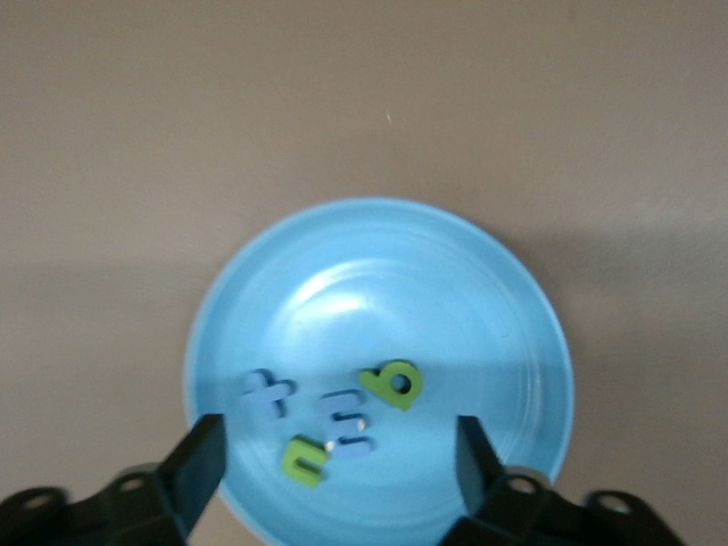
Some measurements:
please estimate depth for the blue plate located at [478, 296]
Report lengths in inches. roughly 9.1 inches
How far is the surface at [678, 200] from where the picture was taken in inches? roughly 9.0 inches
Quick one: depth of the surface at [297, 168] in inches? roughly 9.9 inches
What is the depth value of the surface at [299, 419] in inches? roughly 10.0 inches
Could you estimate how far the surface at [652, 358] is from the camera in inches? roughly 9.2 inches
